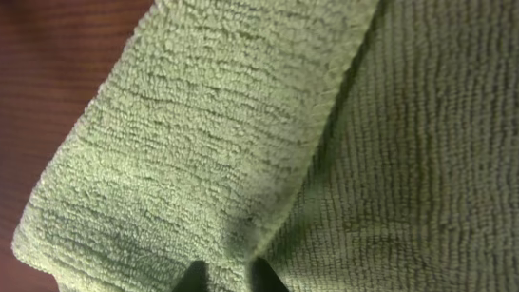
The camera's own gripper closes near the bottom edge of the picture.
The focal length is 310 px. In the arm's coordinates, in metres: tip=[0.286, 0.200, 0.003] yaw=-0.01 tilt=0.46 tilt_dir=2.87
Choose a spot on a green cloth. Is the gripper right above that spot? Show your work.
Green cloth: pixel (386, 223)
Going straight down, the gripper lands at: (237, 267)
Offset right in the picture ≈ 0.042 m
Offset up in the picture ≈ 0.024 m
Picture right, in the arm's axes = (cos(yaw), sin(yaw)) = (cos(-0.01), sin(-0.01)) = (1.000, -0.010)
Picture up, in the arm's axes = (-sin(yaw), cos(yaw)) = (0.010, 1.000)
Move = offset right × picture right + offset up × picture up = 0.042 × (1.000, -0.010) + 0.024 × (0.010, 1.000) = (0.042, 0.024) m
Goal = tip + move = (0.286, 0.200) + (0.042, 0.024) = (0.328, 0.224) m
Distance to move = √(0.042² + 0.024²) = 0.048 m
Lined up (within 0.02 m)? 0.048 ≥ 0.02, so no
